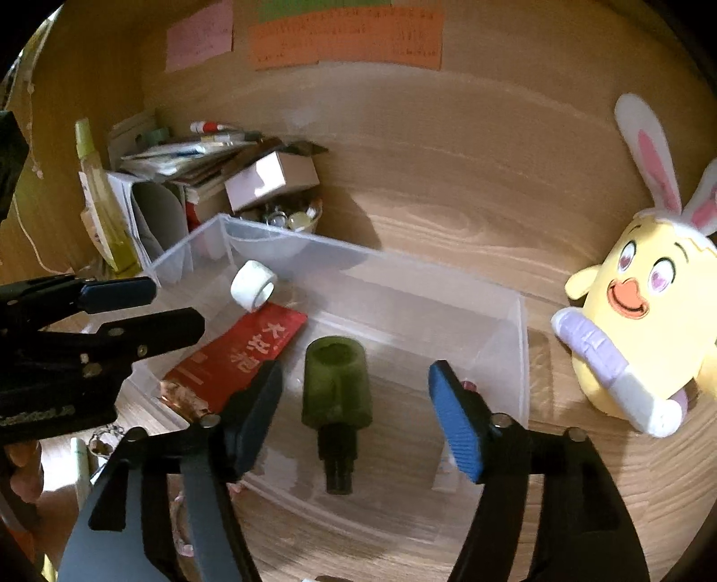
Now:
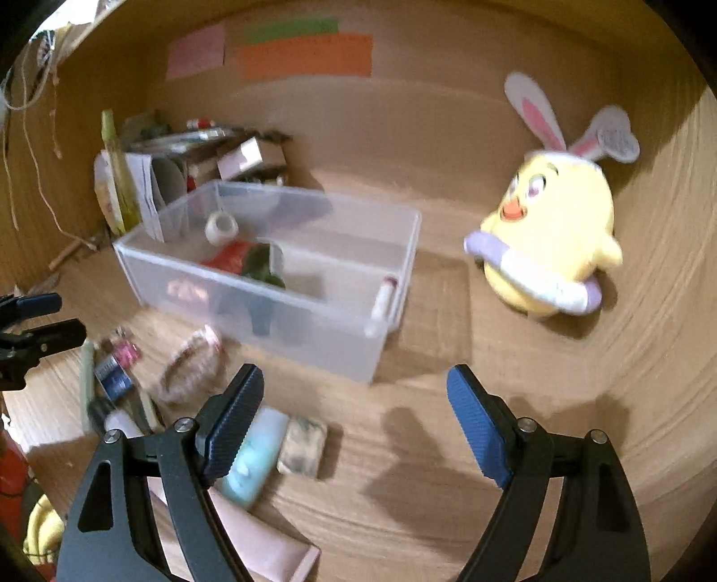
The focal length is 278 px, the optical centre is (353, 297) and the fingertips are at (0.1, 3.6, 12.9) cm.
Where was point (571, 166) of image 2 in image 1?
[699, 250]
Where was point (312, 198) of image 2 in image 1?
[361, 253]
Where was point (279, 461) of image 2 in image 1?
out of view
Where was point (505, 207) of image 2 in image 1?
[616, 289]
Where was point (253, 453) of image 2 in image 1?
out of view
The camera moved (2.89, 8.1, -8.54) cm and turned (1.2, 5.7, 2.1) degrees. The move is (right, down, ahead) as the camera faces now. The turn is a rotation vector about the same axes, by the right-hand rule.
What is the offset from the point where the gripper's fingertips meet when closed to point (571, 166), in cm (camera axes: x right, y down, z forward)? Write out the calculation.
In image 1: (699, 250)
Lens distortion: too large to triangulate
Estimated depth ≈ 17.6 cm
Right of the camera ≈ 20.3 cm
Down from the camera ≈ -12.2 cm
Offset = (right, down, depth) - fingertips = (20.3, -12.2, 17.6) - (0.1, 3.6, 12.9) = (20.2, -15.8, 4.7) cm
Would closing now pinch that exact spot? no
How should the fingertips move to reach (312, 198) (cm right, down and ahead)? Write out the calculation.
In image 1: (361, 253)
Lens distortion: too large to triangulate
Estimated depth ≈ 27.9 cm
Right of the camera ≈ -4.3 cm
Down from the camera ≈ -10.6 cm
Offset = (right, down, depth) - fingertips = (-4.3, -10.6, 27.9) - (0.1, 3.6, 12.9) = (-4.4, -14.2, 15.0) cm
Would closing now pinch that exact spot? no
